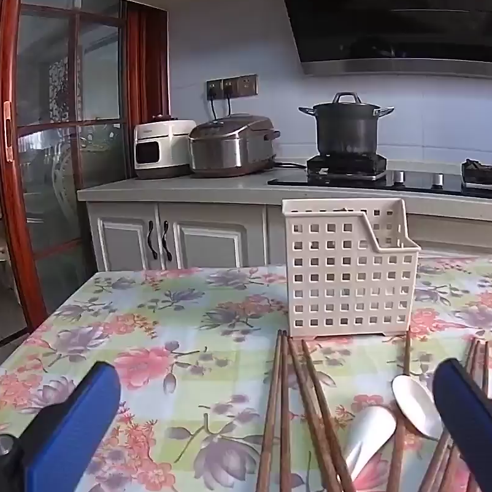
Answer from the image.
Moving the white perforated basket located at <351, 257> toward the pot located at <345, 124>: up or down, as seen in the picture? Format: JSON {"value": "up"}
The pot located at <345, 124> is where the white perforated basket located at <351, 257> needs to go. Does it have to move closer to the camera or farther from the camera? Format: JSON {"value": "farther"}
I'm curious, is the white perforated basket located at <351, 257> wider than 300 millimetres? Format: JSON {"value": false}
